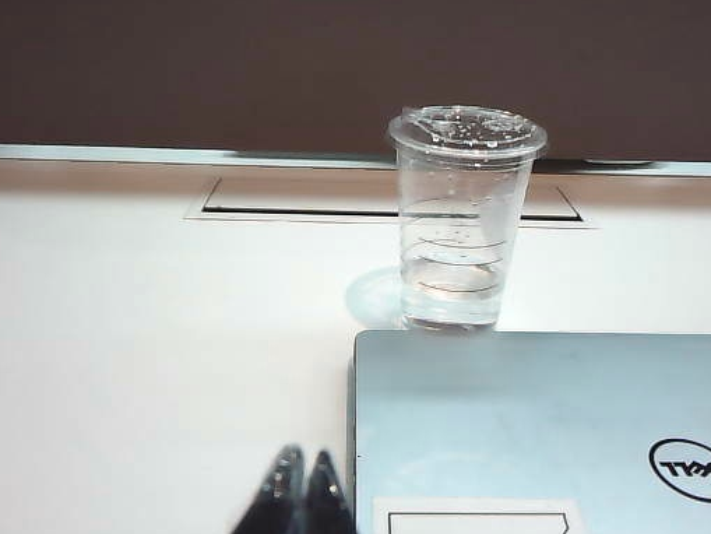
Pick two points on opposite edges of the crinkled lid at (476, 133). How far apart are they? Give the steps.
Physical size ≈ 9.2 cm
Edge pixels: (389, 133), (545, 133)
Size in the image = 545 - 389 = 156 px
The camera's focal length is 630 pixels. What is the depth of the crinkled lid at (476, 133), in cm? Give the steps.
Distance = focal length · physical size / size in the image = 630 · 9.2 / 156 = 37.2 cm
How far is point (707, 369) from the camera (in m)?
0.377
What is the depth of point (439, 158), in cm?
35.5
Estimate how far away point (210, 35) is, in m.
0.667
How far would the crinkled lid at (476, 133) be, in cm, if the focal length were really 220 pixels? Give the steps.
Distance = focal length · physical size / size in the image = 220 · 9.2 / 156 = 13.0 cm
